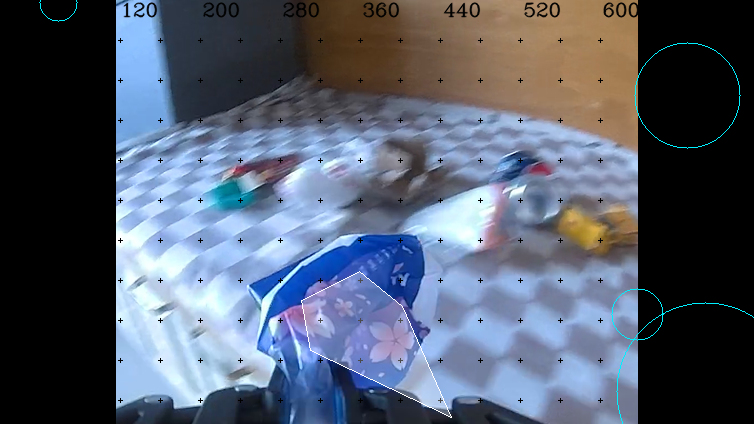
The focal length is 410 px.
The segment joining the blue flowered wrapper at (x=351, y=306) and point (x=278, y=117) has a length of 73.6 centimetres.
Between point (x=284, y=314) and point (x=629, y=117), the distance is 68.7 centimetres.
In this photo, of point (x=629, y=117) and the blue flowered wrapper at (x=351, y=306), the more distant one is point (x=629, y=117).
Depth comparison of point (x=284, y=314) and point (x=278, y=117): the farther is point (x=278, y=117).
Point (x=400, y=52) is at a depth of 80.3 centimetres.
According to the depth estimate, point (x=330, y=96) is 92.0 centimetres from the camera.
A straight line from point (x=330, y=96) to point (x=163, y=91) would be 37.4 centimetres long.
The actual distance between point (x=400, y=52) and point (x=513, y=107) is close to 25.1 centimetres.
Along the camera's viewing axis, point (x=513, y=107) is 72.0 centimetres out.
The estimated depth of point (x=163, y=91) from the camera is 68.8 centimetres.
